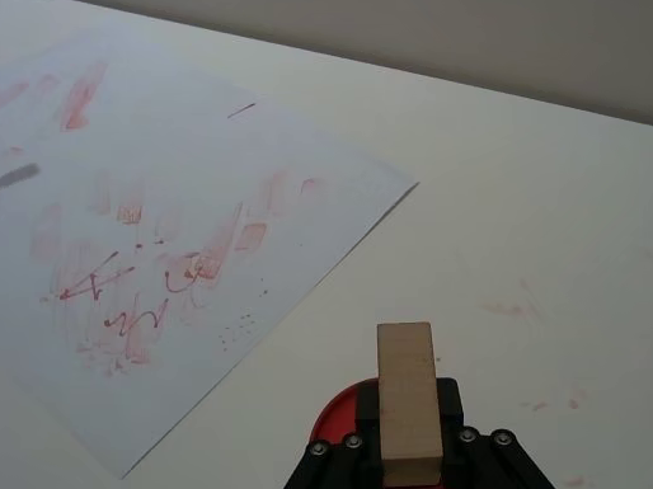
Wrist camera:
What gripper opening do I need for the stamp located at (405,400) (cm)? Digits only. 1.8
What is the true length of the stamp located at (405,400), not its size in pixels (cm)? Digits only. 5.0
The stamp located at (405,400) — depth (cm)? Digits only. 15.2
